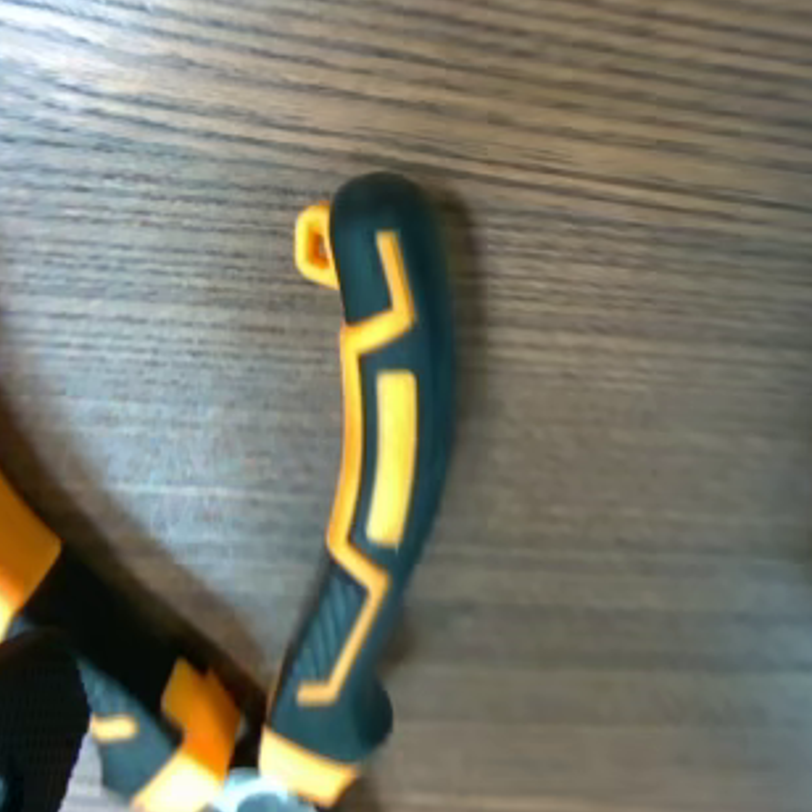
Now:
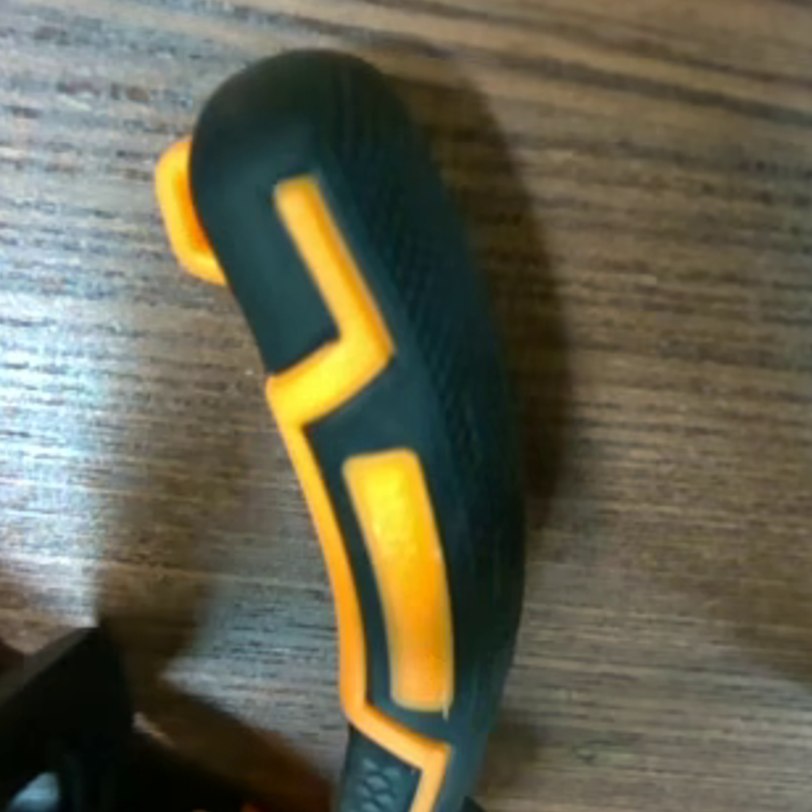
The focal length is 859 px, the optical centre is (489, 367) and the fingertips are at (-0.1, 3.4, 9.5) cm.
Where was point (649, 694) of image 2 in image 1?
[491, 568]
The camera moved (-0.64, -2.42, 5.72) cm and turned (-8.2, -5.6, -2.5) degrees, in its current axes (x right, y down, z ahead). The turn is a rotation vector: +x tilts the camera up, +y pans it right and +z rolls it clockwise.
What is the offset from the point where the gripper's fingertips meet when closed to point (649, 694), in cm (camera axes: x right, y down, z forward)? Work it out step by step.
Match in image 1: (491, 568)
Lens distortion: small
Without the rotation = (491, 568) rotated by (8.2, 5.6, 2.5) degrees = (568, 444)
Disparity in y = 444 - 694 = -250 px
Pixels from centre = 444 - 367 = 77 px
Depth = (focal length * move down - pixels from centre * move ahead) / disparity = (859 * (-2.42) - 77 * 5.72) / (-250) = (-2078.78 - 440.44) / (-250) = -2519.22 / (-250) = 10.1 cm
Right of the camera = (x - centre x) * depth / focal length = (649 - 489) * 10.1 / 859 = 1.9 cm
Down from the camera = (y - centre y) * depth / focal length = (694 - 367) * 10.1 / 859 = 3.8 cm
Offset = (right, down, depth) - fingertips = (1.9, 3.8, 10.1) - (-0.1, 3.4, 9.5) = (2.0, 0.4, 0.6) cm
Between the fingers? maybe
